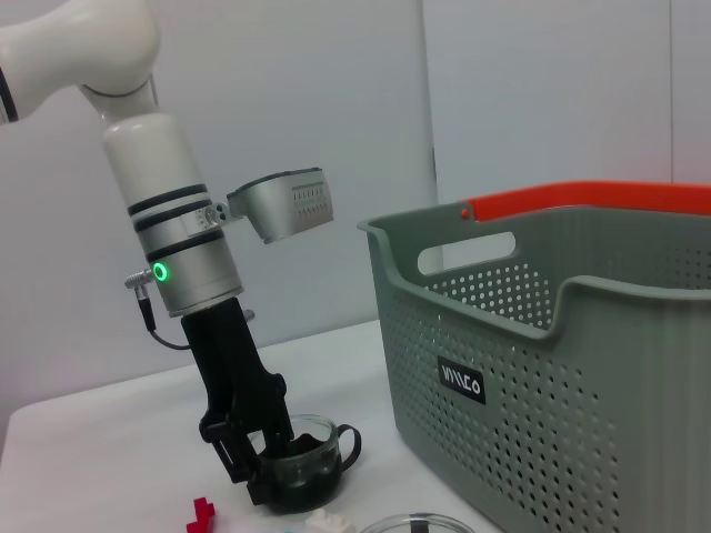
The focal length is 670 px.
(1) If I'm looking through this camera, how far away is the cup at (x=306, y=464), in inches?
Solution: 20.5 in or so.
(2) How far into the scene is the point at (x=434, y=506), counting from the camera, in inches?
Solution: Its depth is about 20.2 in.
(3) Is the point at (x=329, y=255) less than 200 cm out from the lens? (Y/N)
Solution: Y
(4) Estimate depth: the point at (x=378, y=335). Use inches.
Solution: Roughly 35.6 in from the viewpoint.
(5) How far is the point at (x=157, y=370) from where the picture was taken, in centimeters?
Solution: Roughly 86.7 cm.
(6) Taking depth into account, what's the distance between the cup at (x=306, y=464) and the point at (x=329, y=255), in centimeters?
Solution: It comes to 44.6 cm.
